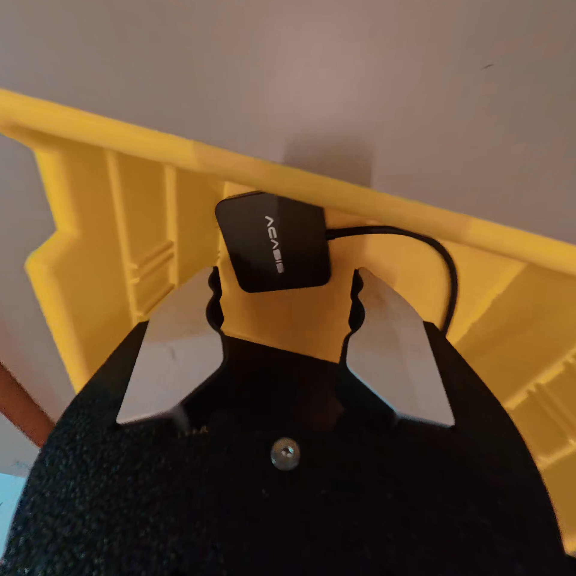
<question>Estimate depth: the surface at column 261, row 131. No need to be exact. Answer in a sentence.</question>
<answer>The surface at column 261, row 131 appears at a camera distance of 13 centimetres.</answer>
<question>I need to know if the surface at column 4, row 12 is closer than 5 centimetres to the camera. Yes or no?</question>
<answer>no</answer>
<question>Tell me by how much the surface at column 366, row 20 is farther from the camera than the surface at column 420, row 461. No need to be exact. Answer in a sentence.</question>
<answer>The offset in depth of the surface at column 366, row 20 relative to the surface at column 420, row 461 is 5 centimetres.</answer>
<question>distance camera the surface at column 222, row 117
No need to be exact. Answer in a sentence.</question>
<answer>The picture puts the surface at column 222, row 117 at a depth of 12 centimetres.</answer>
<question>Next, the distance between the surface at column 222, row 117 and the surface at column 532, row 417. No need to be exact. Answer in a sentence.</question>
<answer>The surface at column 222, row 117 and the surface at column 532, row 417 are 22 centimetres apart.</answer>
